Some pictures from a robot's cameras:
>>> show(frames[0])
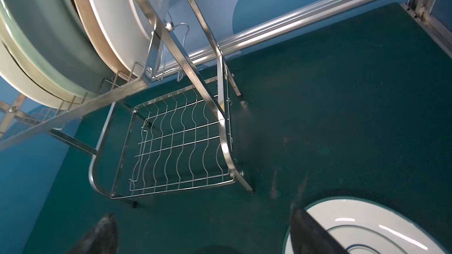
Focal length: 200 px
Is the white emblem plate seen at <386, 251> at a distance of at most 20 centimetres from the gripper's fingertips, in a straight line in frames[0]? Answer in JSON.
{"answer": false}
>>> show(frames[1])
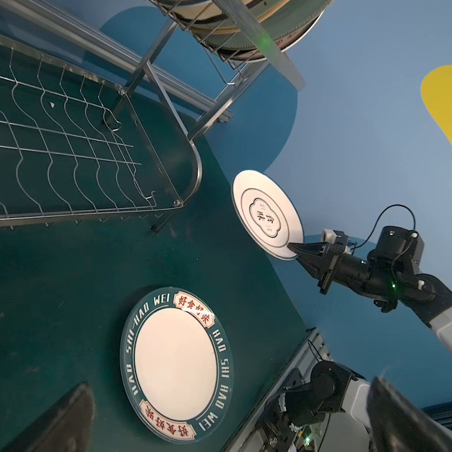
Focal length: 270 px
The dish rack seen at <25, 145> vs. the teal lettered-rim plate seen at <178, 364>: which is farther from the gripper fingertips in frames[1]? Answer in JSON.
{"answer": "dish rack"}
